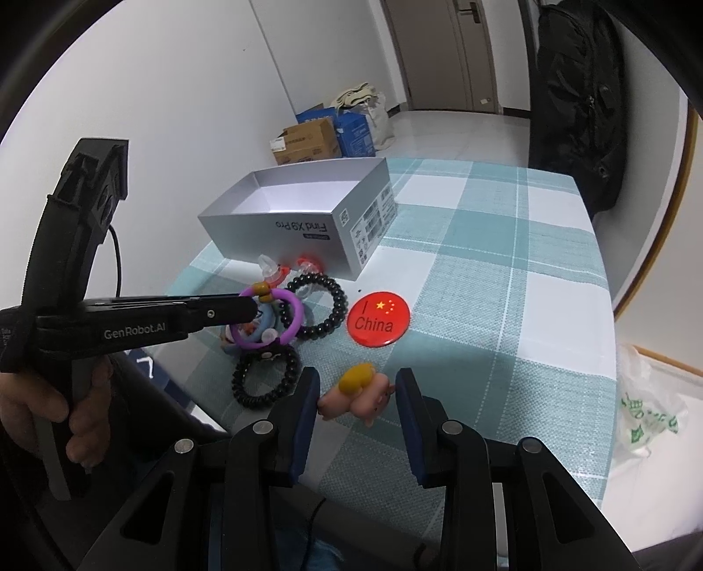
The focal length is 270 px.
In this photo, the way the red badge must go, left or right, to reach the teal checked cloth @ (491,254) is right.
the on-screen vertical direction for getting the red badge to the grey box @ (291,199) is up
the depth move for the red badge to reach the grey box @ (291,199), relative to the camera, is farther
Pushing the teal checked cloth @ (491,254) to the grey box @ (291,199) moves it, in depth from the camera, farther
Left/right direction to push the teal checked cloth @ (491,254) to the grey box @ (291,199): left.
